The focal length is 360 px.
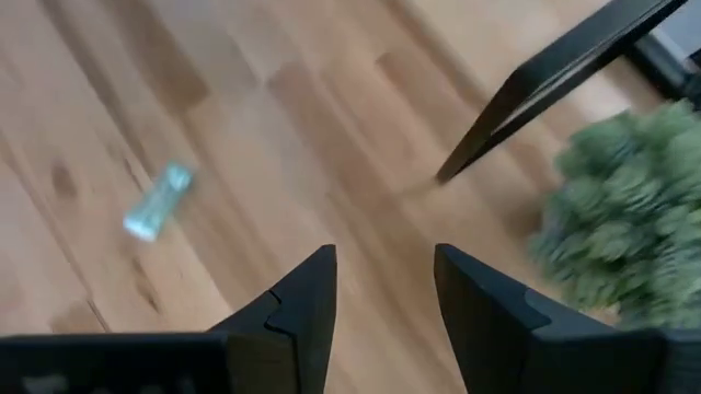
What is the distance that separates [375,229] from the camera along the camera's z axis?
0.30m

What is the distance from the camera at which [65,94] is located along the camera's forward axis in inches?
12.79

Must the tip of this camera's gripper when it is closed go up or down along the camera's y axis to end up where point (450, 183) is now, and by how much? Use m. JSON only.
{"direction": "up", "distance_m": 0.030}

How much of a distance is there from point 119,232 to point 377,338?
0.24m

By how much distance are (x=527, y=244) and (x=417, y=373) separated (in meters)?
0.14

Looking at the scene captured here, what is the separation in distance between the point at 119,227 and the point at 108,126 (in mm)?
94

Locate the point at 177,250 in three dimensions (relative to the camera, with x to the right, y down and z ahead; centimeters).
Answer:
(-15.2, 4.5, 29.8)

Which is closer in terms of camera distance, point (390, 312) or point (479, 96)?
point (390, 312)

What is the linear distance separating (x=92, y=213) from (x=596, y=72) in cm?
46.3

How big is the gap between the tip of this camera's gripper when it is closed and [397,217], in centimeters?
19.2

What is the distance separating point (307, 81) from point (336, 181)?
0.10m

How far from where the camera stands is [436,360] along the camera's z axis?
11.01 inches

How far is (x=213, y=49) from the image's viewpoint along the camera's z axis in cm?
32.9

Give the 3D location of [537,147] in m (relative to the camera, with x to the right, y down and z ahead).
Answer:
(0.156, -0.044, 0.307)

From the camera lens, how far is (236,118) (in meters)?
0.32

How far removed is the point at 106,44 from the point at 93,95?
0.05 meters

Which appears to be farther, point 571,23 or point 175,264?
point 571,23

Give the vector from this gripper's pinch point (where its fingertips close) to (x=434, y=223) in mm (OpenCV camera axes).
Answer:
(54, 4, 189)

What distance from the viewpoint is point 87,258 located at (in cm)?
29.8

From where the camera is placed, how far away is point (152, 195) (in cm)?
29.1

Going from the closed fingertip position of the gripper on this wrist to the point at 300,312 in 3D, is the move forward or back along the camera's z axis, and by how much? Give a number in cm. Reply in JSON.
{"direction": "back", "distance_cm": 4.4}

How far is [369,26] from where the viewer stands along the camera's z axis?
0.33 metres

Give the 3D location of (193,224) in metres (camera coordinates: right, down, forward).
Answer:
(-0.140, 0.024, 0.301)

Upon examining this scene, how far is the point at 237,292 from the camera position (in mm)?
291

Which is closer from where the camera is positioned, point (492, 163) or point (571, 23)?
point (492, 163)
